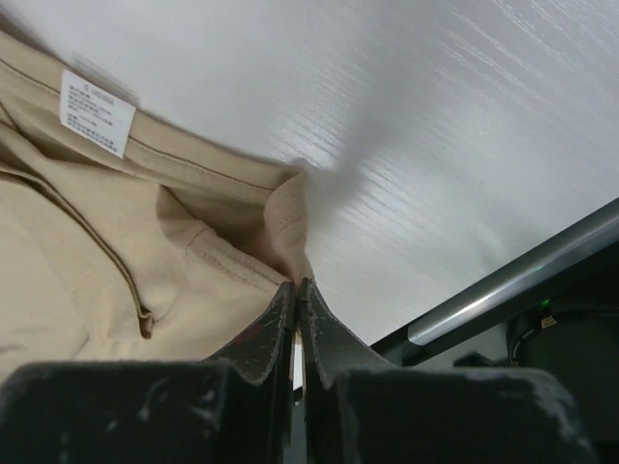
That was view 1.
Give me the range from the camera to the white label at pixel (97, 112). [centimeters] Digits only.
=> 16.3
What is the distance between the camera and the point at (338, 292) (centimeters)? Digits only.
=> 20.8
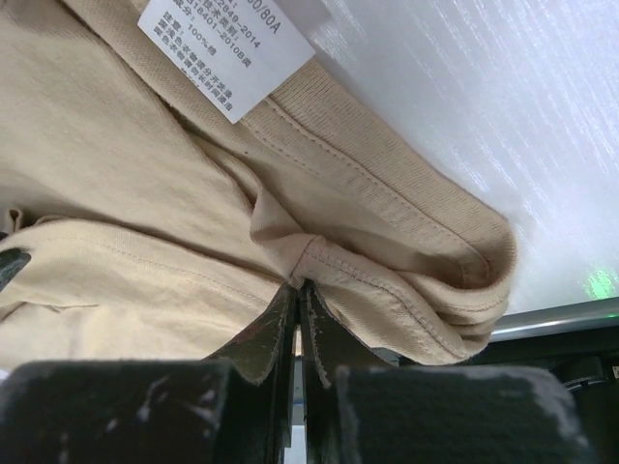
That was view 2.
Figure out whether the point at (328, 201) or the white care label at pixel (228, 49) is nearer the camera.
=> white care label at pixel (228, 49)
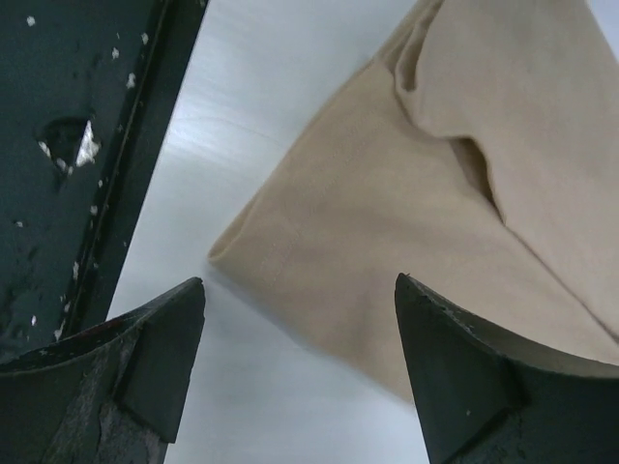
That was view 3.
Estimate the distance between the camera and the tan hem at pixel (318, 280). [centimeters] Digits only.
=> 16.5
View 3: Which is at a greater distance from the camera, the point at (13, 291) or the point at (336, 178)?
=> point at (336, 178)
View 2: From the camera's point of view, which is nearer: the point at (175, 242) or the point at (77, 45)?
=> point at (77, 45)
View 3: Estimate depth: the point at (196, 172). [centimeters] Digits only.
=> 14.4
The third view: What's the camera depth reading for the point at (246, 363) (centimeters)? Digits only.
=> 15.9
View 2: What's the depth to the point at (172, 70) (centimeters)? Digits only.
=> 9.3
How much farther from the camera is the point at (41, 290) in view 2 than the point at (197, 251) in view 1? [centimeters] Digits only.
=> 3.4
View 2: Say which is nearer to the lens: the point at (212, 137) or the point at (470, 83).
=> point at (470, 83)
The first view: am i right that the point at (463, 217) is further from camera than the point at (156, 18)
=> Yes
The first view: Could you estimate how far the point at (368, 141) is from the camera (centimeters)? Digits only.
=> 14.3
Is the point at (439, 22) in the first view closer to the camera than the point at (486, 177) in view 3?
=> Yes
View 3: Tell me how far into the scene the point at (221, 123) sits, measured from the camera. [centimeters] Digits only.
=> 14.5
